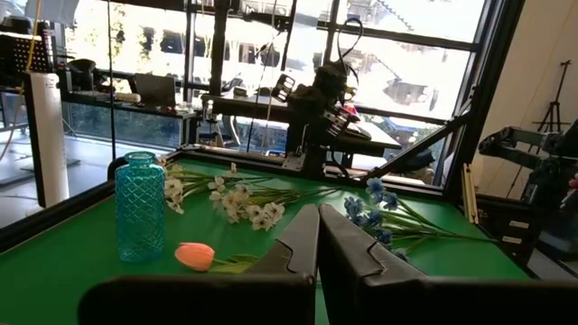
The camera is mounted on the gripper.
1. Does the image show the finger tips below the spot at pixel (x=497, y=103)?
yes
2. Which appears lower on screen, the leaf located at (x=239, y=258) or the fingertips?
the leaf located at (x=239, y=258)
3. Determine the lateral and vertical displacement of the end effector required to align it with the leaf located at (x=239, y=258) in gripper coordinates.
0.082 m to the left / 0.200 m down
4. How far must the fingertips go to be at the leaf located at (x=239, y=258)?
roughly 0.319 m
